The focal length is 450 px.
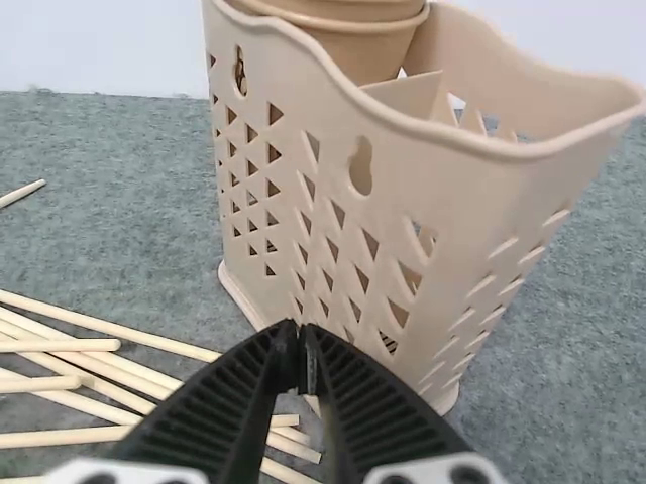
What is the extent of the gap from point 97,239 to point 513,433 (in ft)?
0.818

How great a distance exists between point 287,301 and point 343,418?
4.43 inches

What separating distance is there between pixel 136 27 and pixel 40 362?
286 mm

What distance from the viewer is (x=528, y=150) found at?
9.3 cm

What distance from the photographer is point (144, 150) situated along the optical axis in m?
0.346

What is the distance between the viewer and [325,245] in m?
0.157

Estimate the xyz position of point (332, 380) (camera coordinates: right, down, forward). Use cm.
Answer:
(0.0, 3.2, 10.5)

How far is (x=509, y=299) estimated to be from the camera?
0.172 m

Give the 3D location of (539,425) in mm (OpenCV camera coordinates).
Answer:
(99, 87, 219)

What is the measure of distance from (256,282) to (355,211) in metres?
0.104

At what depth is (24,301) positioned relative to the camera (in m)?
0.229

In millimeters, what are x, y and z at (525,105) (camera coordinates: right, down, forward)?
(65, -46, 153)

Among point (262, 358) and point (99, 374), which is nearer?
point (262, 358)

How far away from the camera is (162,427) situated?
87mm

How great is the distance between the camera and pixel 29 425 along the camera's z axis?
190 millimetres

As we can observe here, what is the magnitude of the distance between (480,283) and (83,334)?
191 mm

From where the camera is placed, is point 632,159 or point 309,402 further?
point 632,159

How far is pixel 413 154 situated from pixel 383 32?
0.061 meters

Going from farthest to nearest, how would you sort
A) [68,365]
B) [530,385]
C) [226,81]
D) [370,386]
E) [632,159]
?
[632,159]
[530,385]
[68,365]
[226,81]
[370,386]

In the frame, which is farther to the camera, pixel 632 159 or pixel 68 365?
pixel 632 159

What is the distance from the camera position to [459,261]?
117 millimetres

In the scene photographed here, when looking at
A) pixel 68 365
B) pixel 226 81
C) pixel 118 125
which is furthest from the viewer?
pixel 118 125

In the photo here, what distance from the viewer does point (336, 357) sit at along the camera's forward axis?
0.117 metres
